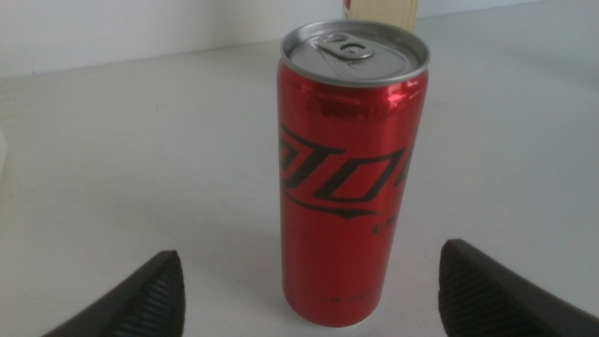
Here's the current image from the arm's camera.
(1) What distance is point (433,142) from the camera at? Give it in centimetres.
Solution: 37.0 centimetres.
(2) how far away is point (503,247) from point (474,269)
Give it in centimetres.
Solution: 20.0 centimetres.
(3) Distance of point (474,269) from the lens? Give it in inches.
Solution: 3.8 inches.
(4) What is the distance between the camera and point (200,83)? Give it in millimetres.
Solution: 458 millimetres.
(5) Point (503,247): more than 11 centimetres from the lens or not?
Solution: Yes.
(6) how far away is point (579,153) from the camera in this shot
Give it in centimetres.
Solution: 35.9 centimetres.
